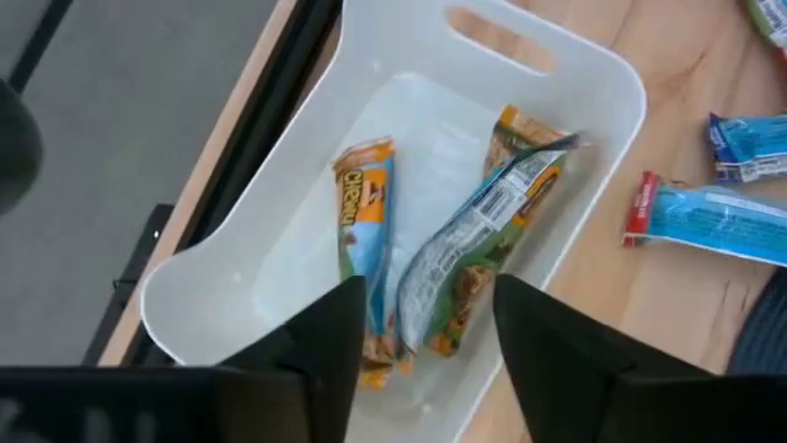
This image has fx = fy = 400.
**Question:** Should the robot shift its gripper right or left to make more space between the gripper and the green foil bar @ (474, 247)?
**Answer:** Left

**Question:** where is the tan-and-blue bar @ (367, 240) relative to the green foil bar @ (474, 247) in camera left/right, up/down, forward/back terms? Give it in centimetres.
**Answer:** 5.2 cm left, 0.3 cm up, 1.1 cm forward

